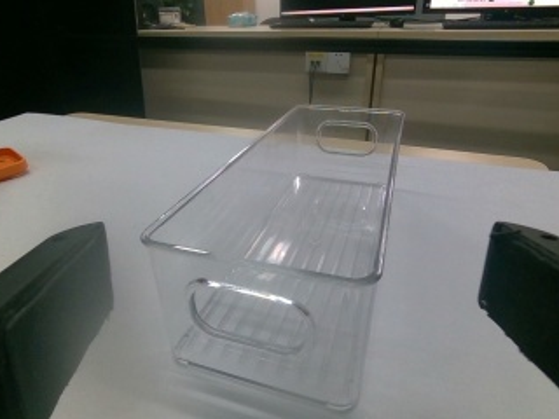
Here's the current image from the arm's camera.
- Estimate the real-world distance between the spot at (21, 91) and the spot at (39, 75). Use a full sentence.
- The distance separating the spot at (21, 91) and the spot at (39, 75) is roughly 0.11 m.
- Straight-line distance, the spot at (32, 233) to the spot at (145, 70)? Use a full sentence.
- Taking depth into account, the spot at (32, 233) and the spot at (145, 70) are 1.63 m apart.
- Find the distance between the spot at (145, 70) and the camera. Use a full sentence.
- The spot at (145, 70) has a depth from the camera of 1.73 m.
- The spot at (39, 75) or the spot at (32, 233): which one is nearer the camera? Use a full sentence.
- Comparing the spot at (39, 75) and the spot at (32, 233), the smaller distance from the camera belongs to the spot at (32, 233).
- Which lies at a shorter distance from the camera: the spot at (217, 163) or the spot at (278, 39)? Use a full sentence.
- Looking at the spot at (217, 163) and the spot at (278, 39), the camera sits closer to the spot at (217, 163).
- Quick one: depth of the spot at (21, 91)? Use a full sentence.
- Measured from the camera, the spot at (21, 91) is 1.14 m away.
